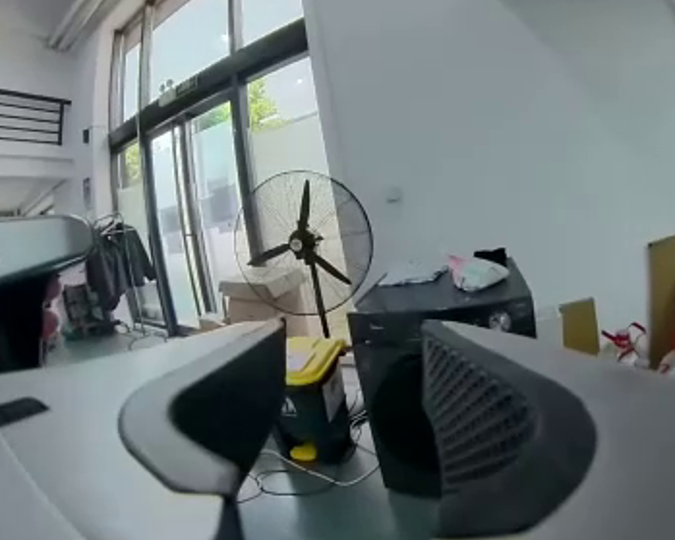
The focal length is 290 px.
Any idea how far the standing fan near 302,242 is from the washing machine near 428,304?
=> Around 3.1 feet.
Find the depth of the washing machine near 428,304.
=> I'd estimate 3.3 feet.
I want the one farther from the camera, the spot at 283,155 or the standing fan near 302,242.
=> The spot at 283,155, it's more distant.
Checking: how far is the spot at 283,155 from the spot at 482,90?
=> About 5.7 feet apart.
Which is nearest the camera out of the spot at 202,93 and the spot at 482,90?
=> The spot at 482,90 is closest.
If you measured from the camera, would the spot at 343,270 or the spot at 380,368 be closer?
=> Pretty sure it's the spot at 380,368.
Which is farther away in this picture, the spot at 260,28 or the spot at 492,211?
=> The spot at 260,28 is further.
